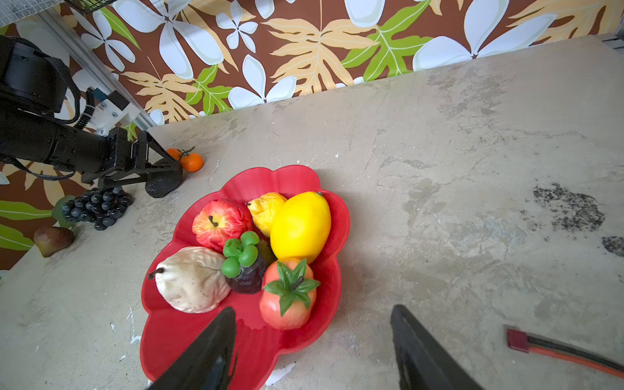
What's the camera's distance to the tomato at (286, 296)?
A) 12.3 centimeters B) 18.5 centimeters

B

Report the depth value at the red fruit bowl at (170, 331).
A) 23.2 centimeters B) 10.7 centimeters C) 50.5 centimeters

A

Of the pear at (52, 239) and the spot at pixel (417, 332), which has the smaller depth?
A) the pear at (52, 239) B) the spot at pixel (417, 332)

B

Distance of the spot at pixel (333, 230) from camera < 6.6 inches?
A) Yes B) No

B

